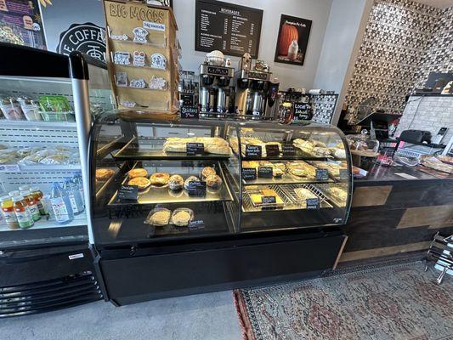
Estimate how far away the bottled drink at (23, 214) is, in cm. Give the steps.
Edges: (17, 195), (27, 228)
Actual size: about 25.0 cm
Size in pixels = sqrt((27 - 17)^2 + (228 - 195)^2) = 34 px
Focal length: about 190 px
Distance = focal length * actual size / size in pixels = 190 * 25.0 / 34 = 139.7 cm
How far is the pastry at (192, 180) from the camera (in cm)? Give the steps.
Edges: (184, 187), (198, 177)
Actual size: about 15.0 cm
Size in pixels = sqrt((198 - 184)^2 + (187 - 177)^2) = 17 px
Distance = focal length * actual size / size in pixels = 190 * 15.0 / 17 = 167.6 cm
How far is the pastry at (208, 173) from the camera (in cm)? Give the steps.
Edges: (201, 174), (214, 169)
Actual size: about 13.9 cm
Size in pixels = sqrt((214 - 201)^2 + (174 - 169)^2) = 14 px
Distance = focal length * actual size / size in pixels = 190 * 13.9 / 14 = 188.6 cm
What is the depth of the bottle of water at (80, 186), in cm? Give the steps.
Edges: (76, 171), (83, 209)
Actual size: about 32.8 cm
Size in pixels = sqrt((83 - 76)^2 + (209 - 171)^2) = 39 px
Distance = focal length * actual size / size in pixels = 190 * 32.8 / 39 = 159.8 cm
